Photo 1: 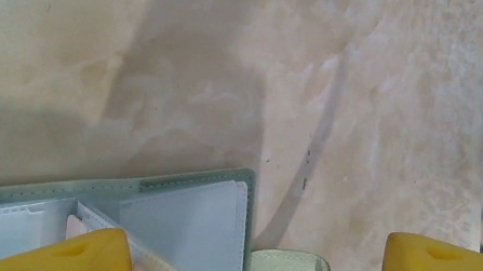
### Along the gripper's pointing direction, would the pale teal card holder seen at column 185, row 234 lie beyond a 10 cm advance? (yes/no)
No

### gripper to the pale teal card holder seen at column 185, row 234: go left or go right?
Left, that's it.

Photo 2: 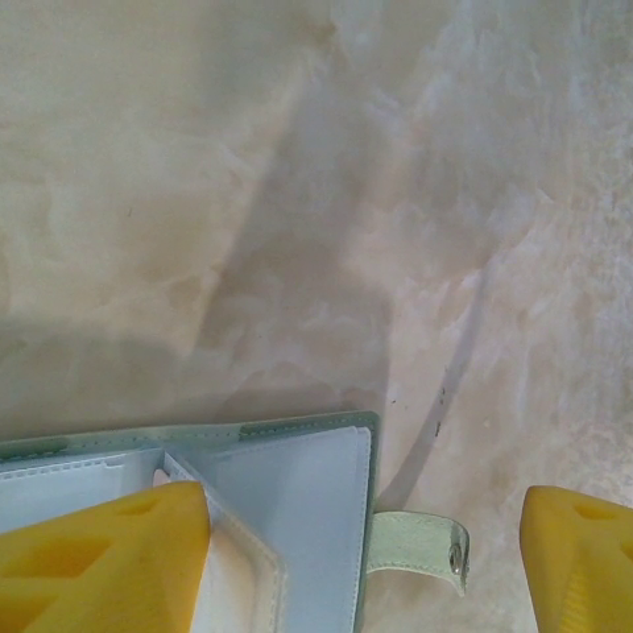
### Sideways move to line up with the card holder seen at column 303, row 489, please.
Around 1.9 cm to the left.

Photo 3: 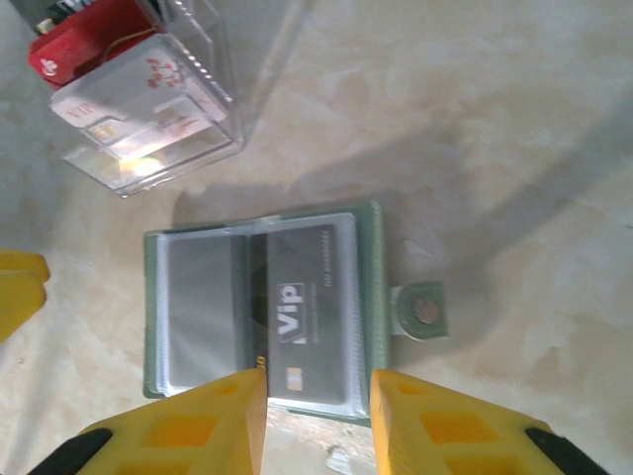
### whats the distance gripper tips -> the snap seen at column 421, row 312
My estimate: 6.6 cm.

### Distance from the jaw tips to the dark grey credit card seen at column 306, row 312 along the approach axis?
9.4 cm from the fingertips.

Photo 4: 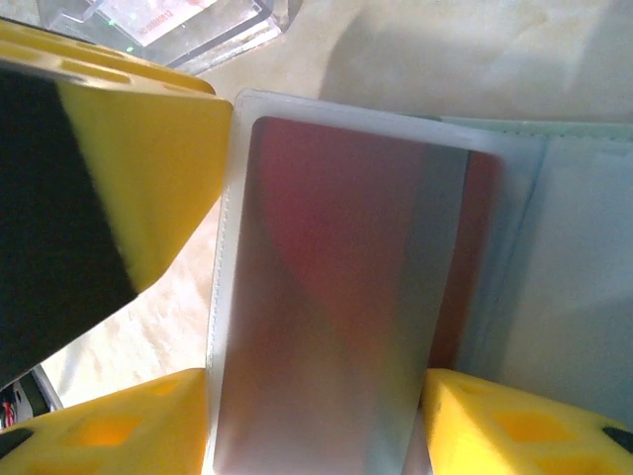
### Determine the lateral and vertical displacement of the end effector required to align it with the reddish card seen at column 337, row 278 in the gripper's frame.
Go 0.4 cm to the right and 2.9 cm up.

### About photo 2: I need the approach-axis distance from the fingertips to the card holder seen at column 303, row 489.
Approximately 5.2 cm.

